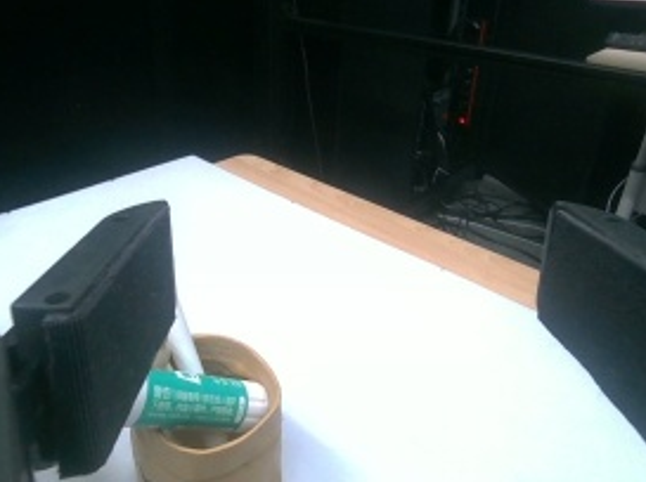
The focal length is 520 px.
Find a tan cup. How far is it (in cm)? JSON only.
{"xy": [176, 457], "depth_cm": 22.6}
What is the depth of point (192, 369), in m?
0.265
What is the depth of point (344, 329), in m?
0.412
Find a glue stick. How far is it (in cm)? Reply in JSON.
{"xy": [183, 400], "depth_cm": 23.3}
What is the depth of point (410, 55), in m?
1.537
